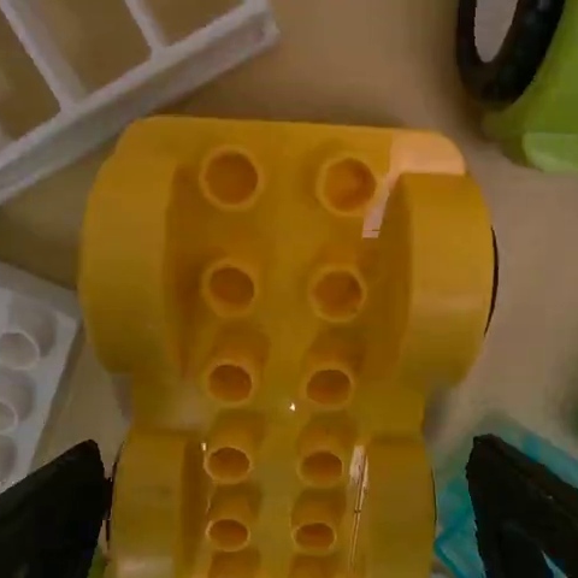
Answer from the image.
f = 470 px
- gripper advance to level with the translucent teal brick (mm): 5
- the yellow LEGO car chassis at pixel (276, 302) in-plane gripper correction (mm): left: 2, then up: 38
- shift to point the jaws at the translucent teal brick (mm): right: 42, then down: 30
